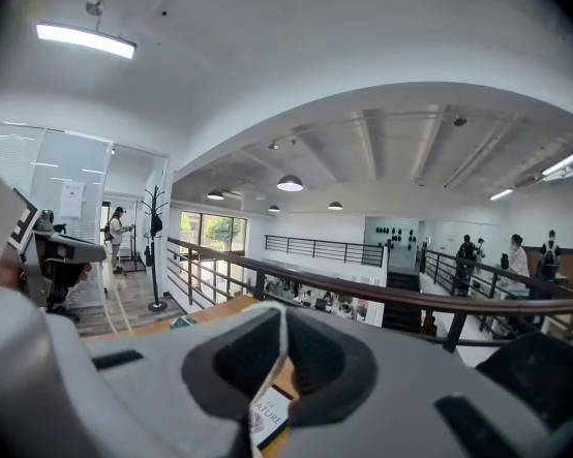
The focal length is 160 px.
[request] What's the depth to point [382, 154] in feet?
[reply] 12.6 feet
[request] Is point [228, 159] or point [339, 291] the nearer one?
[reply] point [339, 291]
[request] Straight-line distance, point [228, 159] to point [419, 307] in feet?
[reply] 17.4 feet
